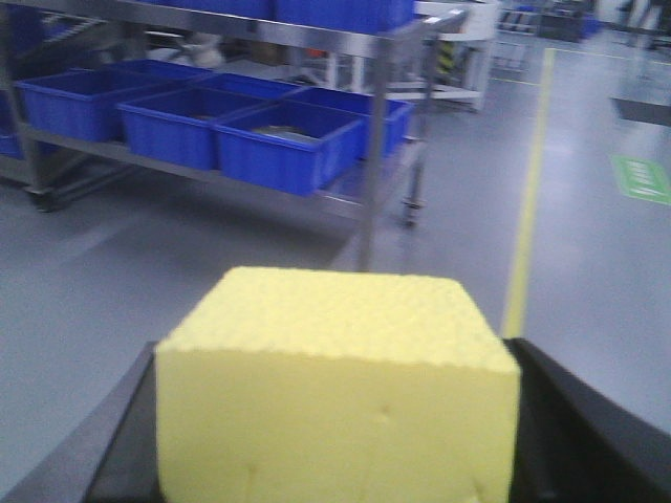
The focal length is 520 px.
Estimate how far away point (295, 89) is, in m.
2.152
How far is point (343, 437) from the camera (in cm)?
7.9
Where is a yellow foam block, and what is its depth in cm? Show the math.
Position in the image: (337, 388)
Edges: (157, 385), (519, 385)
Size in the image = 519 − 157 = 362 px
Actual size ≈ 5.4 cm
Depth = focal length × actual size / size in the image = 520 × 5.4 / 362 = 7.8 cm
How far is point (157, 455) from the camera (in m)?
0.083
